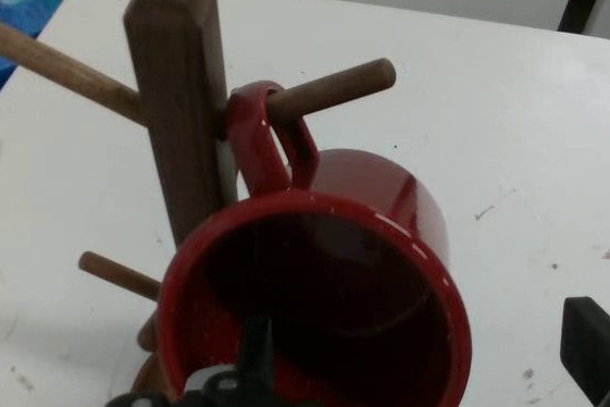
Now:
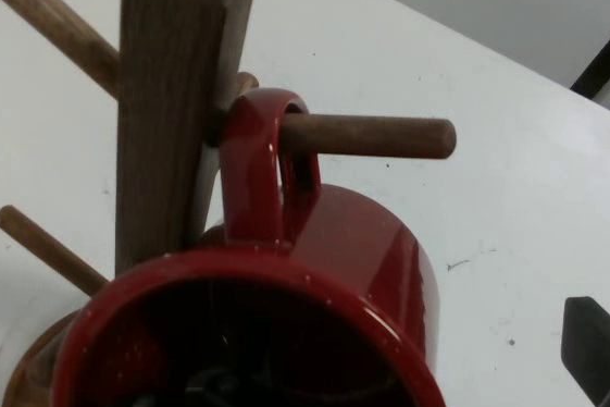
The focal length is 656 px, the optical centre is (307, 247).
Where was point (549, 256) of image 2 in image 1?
[568, 180]
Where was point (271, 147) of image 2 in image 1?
[264, 122]
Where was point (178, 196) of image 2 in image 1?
[210, 185]
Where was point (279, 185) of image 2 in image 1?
[280, 149]
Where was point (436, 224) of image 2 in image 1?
[454, 183]
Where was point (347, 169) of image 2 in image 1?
hidden
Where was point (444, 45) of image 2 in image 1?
[416, 27]
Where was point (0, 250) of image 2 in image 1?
[86, 313]
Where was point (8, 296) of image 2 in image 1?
[103, 348]
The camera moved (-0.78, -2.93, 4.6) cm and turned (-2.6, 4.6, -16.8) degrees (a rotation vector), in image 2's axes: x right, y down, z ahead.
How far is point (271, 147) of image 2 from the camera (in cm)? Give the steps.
Same point in image 1: (264, 122)
Lens distortion: small
Without the rotation = (264, 122) rotated by (2.6, -4.6, 16.8) degrees = (254, 75)
Disparity in y = 75 - 147 = -72 px
Pixels from centre = 75 - 247 = -172 px
Depth = (focal length * move down - pixels from centre * move ahead) / disparity = (656 * (-2.93) - (-172) * 4.6) / (-72) = (-1922.08 - (-791.2)) / (-72) = -1130.88 / (-72) = 15.7 cm
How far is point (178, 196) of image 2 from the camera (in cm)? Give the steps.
Same point in image 1: (210, 185)
Lens distortion: small
Without the rotation = (210, 185) rotated by (2.6, -4.6, 16.8) degrees = (182, 120)
Disparity in y = 120 - 196 = -76 px
Pixels from centre = 120 - 247 = -127 px
Depth = (focal length * move down - pixels from centre * move ahead) / disparity = (656 * (-2.93) - (-127) * 4.6) / (-76) = (-1922.08 - (-584.2)) / (-76) = -1337.88 / (-76) = 17.6 cm
